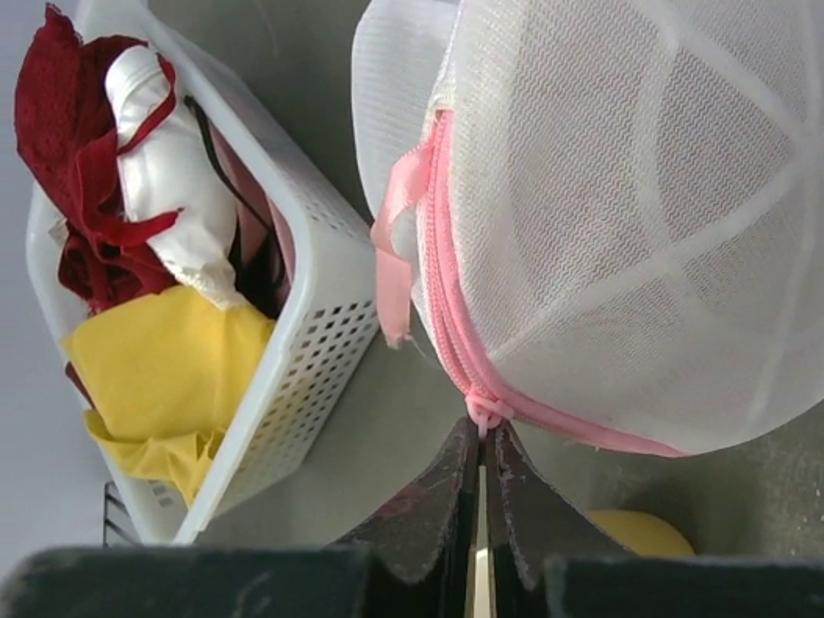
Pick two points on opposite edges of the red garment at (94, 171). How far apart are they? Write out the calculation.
Physical size ≈ 17.1 cm
Endpoints: (66, 18), (119, 303)
Size in pixels = √((119 − 66)² + (303 − 18)²) = 290 px
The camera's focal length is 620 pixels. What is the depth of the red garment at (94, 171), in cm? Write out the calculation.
Distance = focal length × physical size ÷ size in pixels = 620 × 17.1 ÷ 290 = 36.6 cm
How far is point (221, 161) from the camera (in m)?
0.354
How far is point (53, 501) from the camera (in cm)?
65.7
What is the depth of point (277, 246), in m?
0.411
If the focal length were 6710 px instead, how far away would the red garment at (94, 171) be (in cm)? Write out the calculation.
Distance = focal length × physical size ÷ size in pixels = 6710 × 17.1 ÷ 290 = 395.7 cm
